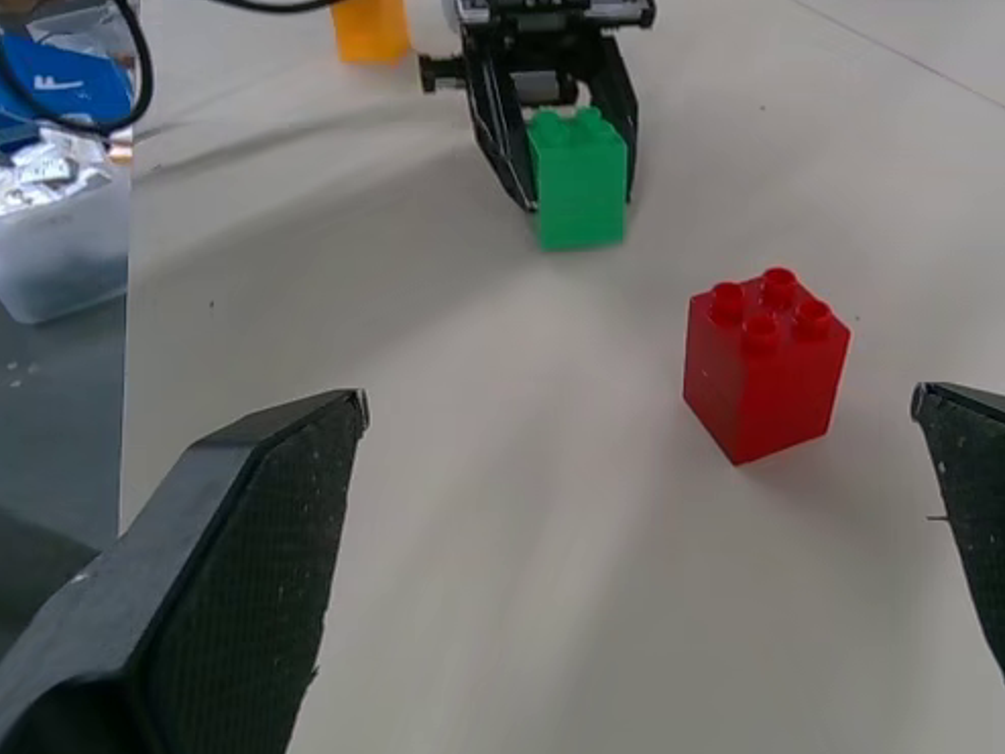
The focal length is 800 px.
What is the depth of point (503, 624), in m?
0.180
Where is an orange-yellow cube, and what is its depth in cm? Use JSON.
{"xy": [371, 23], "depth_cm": 42.6}
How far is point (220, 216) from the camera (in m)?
0.317
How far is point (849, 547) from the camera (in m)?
0.193
